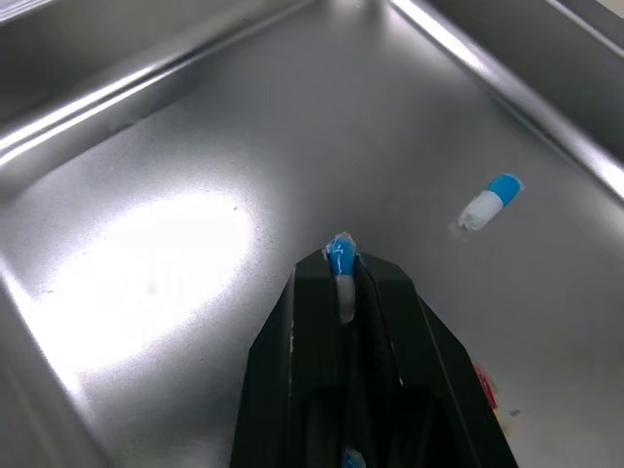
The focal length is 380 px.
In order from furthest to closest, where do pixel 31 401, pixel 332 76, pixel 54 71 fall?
pixel 332 76
pixel 54 71
pixel 31 401

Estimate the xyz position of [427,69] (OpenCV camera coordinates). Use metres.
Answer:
(0.043, -0.062, 0.139)

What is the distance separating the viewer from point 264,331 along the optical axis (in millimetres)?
71

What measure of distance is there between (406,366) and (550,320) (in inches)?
2.77

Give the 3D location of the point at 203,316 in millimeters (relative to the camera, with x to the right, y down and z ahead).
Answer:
(-29, 21, 100)

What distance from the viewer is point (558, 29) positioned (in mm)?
118

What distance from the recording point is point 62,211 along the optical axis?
108mm

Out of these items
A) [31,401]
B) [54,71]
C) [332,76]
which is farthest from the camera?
[332,76]

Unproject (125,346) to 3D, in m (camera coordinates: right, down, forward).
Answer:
(-0.048, 0.028, 0.096)

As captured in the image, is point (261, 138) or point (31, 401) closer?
point (31, 401)

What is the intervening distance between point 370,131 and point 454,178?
0.031 meters

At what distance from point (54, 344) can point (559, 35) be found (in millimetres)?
172

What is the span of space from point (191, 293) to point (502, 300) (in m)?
0.087

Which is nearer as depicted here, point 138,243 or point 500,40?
point 138,243

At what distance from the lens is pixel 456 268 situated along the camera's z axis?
0.362ft

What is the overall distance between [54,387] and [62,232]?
4.1 cm

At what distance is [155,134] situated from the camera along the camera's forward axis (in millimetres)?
120

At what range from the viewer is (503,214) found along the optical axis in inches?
4.67

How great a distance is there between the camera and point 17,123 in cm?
11.0

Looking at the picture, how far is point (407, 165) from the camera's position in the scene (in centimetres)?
12.2

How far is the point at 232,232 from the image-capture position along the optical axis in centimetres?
11.0

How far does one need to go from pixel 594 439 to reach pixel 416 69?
0.413 ft
